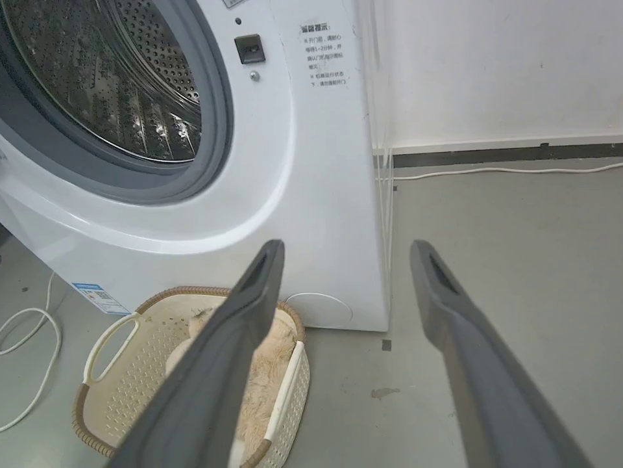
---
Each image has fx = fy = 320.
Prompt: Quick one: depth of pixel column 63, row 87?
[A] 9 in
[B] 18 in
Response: [B]

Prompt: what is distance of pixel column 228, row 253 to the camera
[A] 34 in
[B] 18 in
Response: [B]

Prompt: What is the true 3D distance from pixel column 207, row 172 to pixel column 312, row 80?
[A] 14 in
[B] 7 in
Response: [B]

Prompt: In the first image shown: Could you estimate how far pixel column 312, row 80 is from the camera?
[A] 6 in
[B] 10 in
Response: [B]

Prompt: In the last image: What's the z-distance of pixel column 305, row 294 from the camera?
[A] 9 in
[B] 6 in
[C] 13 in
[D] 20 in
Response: [D]

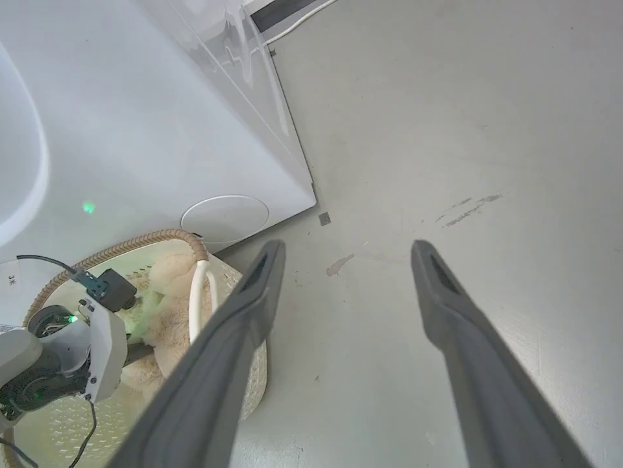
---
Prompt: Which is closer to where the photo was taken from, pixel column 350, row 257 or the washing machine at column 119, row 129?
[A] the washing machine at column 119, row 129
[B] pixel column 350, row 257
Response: [A]

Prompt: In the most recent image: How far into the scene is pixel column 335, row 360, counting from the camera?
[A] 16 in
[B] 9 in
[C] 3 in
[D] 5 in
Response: [A]

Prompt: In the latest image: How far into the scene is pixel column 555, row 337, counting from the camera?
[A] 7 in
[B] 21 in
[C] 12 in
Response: [C]

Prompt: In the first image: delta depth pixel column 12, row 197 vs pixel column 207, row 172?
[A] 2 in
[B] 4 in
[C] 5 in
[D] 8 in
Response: [B]

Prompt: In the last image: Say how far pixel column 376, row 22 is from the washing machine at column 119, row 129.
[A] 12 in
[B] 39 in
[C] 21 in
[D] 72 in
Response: [C]

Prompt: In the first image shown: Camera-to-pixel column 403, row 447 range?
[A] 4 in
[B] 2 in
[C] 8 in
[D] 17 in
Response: [D]

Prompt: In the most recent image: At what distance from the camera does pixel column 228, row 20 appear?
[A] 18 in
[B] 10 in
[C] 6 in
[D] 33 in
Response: [A]

